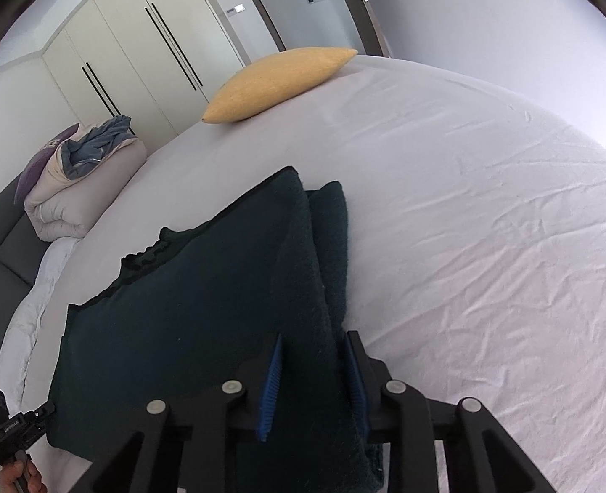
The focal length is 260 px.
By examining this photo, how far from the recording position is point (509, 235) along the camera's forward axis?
132 mm

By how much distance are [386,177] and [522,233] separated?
5.08 inches

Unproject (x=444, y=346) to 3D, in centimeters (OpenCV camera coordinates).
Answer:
(7.1, 4.9, 11.0)

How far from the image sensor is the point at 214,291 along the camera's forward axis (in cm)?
17.8

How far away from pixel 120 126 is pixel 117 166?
10.47 inches

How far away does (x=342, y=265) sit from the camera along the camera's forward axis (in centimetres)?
16.1

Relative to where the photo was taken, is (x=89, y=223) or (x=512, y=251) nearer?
(x=512, y=251)

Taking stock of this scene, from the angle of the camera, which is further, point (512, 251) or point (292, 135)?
point (292, 135)

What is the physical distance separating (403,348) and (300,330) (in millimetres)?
55

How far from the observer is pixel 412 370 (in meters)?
0.11

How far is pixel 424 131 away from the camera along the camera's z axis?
0.846 ft

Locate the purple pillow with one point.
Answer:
(38, 165)

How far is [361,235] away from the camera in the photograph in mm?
188

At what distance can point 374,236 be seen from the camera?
182mm

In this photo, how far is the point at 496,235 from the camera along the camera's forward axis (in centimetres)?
13.6

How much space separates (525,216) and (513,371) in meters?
0.11

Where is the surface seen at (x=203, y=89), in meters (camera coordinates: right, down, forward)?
(-0.931, -1.504, 2.012)

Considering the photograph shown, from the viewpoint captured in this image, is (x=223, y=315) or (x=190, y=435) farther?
(x=223, y=315)
